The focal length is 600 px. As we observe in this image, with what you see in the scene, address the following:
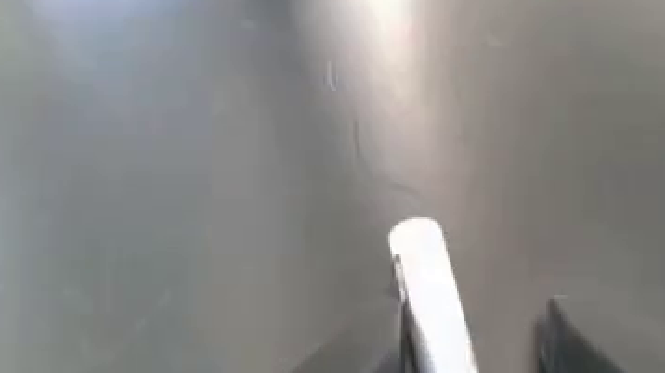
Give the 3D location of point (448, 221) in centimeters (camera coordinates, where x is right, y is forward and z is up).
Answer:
(2.4, 12.2, -0.7)

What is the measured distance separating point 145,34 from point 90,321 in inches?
3.09

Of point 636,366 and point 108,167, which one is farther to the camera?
point 108,167

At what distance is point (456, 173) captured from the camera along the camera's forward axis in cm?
12.9

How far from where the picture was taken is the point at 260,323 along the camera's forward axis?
0.11 metres

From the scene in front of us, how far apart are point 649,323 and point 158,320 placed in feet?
0.30

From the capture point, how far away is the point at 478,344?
0.11 meters

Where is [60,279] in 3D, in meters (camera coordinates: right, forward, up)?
(-0.053, 0.125, -0.019)

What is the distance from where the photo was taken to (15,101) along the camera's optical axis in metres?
0.15

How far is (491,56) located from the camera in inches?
5.83

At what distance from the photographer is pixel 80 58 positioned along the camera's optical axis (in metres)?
0.16

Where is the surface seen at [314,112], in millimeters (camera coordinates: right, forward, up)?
(-3, 143, 17)

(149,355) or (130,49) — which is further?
(130,49)

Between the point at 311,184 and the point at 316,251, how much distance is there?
0.02 m

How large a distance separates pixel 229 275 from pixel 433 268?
0.04 m

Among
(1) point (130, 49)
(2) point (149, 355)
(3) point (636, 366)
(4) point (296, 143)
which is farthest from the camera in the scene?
(1) point (130, 49)

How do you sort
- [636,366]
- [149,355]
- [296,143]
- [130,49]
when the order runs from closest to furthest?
[636,366] < [149,355] < [296,143] < [130,49]

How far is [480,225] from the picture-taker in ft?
0.40

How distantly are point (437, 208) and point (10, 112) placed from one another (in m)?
0.10

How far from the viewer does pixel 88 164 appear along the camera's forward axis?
0.463 ft

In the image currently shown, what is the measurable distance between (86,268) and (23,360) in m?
0.02

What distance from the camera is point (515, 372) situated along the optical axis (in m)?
0.10
